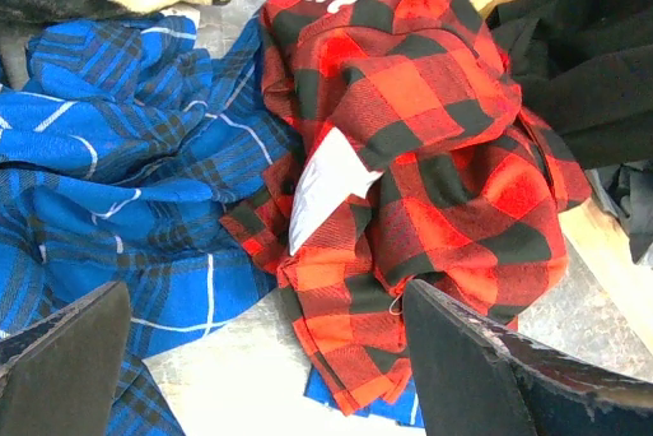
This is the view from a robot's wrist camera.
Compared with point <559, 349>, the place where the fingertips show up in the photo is higher.
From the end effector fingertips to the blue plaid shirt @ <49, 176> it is 5.3 in.
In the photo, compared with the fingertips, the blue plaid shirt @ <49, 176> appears higher.
